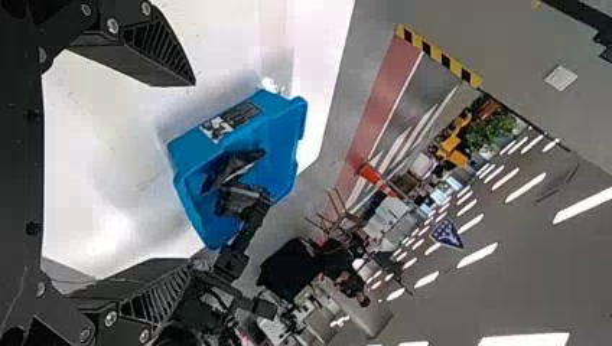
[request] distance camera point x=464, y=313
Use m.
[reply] 4.790m
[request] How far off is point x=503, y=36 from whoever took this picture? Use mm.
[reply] 2016mm
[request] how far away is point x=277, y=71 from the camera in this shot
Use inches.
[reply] 20.1in
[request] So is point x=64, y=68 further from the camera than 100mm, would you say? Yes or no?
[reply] yes
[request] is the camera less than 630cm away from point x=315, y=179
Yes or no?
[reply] yes
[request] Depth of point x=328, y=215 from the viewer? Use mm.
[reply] 5890mm
